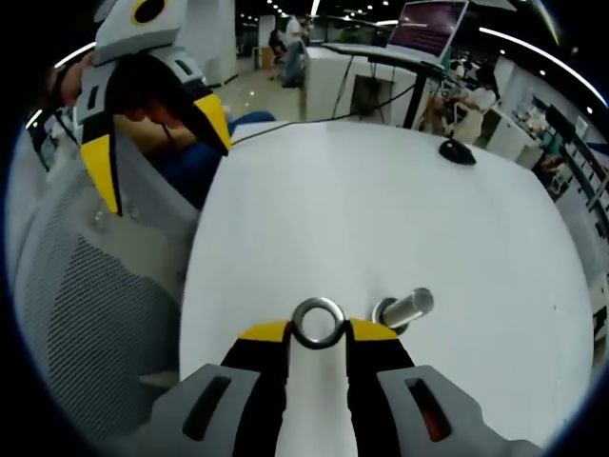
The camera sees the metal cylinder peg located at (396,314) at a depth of 12.8 centimeters.
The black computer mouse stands 3.2 centimeters high.
